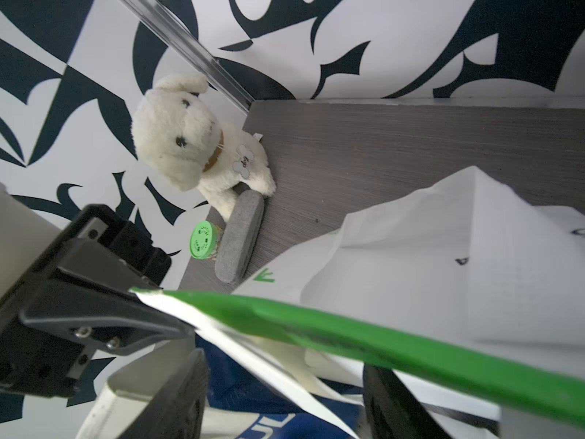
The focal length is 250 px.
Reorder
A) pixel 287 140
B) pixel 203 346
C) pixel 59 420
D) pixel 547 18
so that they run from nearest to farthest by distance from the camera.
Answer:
pixel 203 346 < pixel 547 18 < pixel 287 140 < pixel 59 420

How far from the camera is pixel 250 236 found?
417 millimetres

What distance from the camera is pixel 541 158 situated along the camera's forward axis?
0.823ft

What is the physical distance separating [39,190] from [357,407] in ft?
1.75

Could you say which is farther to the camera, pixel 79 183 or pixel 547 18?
pixel 79 183

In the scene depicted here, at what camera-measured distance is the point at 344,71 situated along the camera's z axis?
380 millimetres

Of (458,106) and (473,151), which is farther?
(458,106)

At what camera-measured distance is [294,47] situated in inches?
14.99

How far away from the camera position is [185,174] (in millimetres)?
345

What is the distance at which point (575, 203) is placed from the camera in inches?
8.93

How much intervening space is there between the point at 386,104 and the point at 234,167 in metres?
0.25

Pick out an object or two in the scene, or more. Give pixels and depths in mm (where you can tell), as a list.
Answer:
- grey case (238, 235): 418 mm
- receipt (249, 357)
- white toy dog (188, 140): 328 mm
- green-lidded jar (203, 239): 453 mm

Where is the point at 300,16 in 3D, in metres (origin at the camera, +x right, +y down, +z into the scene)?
(0.010, -0.249, 0.326)

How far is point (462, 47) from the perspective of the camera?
269mm

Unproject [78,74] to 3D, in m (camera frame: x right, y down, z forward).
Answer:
(-0.341, -0.215, 0.390)

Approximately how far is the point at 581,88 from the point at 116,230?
0.44 m

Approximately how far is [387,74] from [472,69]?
0.330ft

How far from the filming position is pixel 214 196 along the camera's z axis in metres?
0.44
